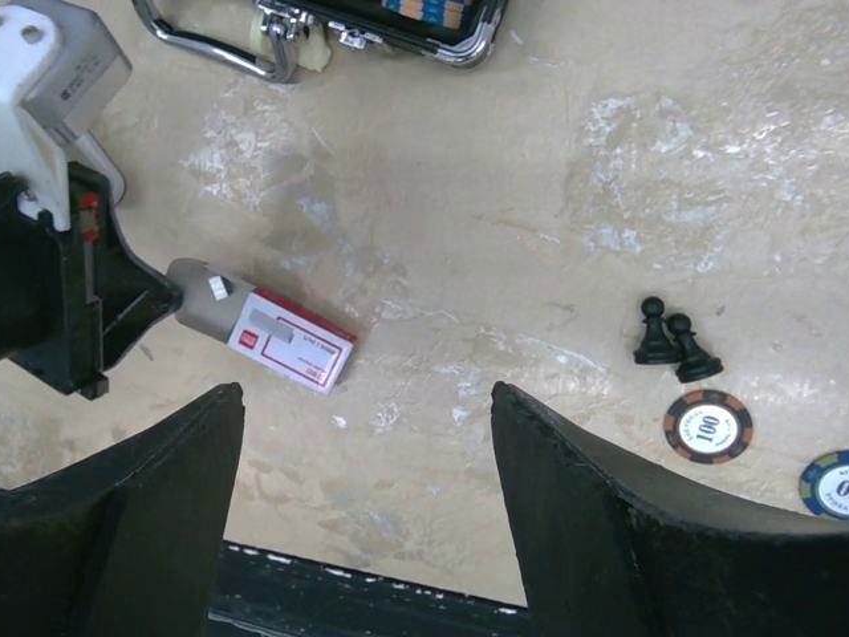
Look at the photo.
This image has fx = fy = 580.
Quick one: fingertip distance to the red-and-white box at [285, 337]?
19.8 cm
